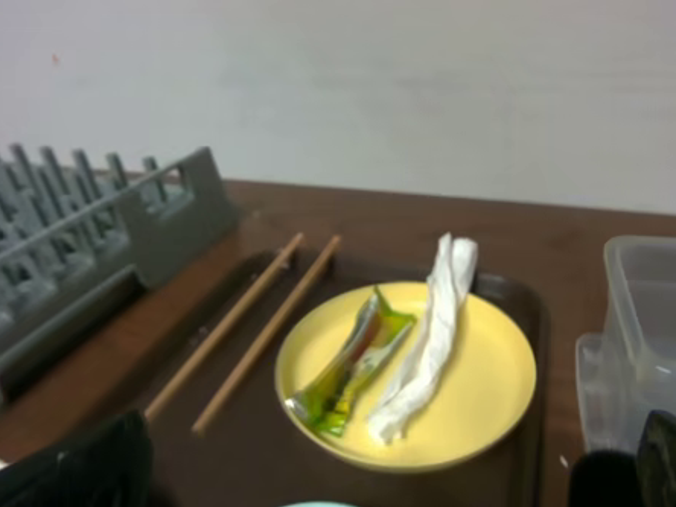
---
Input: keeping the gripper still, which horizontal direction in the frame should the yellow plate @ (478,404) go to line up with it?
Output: left
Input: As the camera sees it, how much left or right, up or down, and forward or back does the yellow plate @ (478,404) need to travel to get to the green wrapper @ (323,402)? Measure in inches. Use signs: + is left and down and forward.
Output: (4.2, -0.1, -0.4)
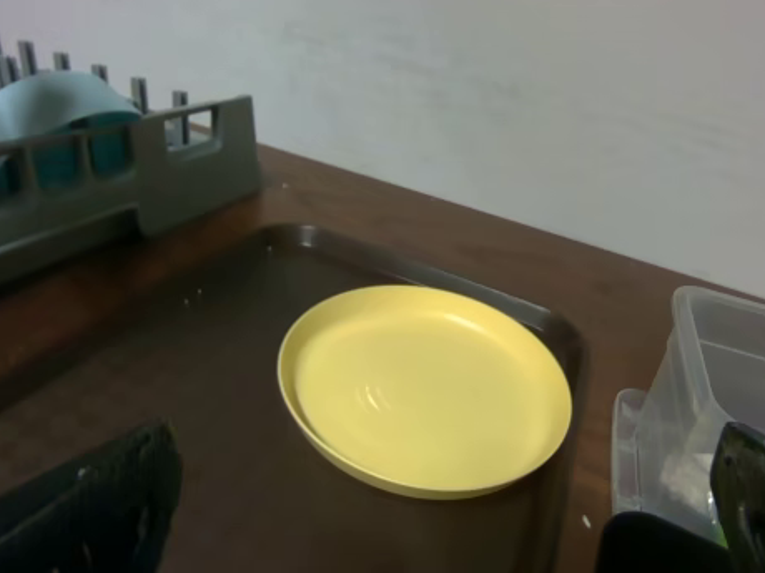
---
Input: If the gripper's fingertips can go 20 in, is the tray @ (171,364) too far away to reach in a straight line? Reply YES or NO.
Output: NO
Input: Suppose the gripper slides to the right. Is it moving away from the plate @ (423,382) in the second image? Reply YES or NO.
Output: YES
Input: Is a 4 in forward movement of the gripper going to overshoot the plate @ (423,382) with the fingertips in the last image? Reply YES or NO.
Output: NO
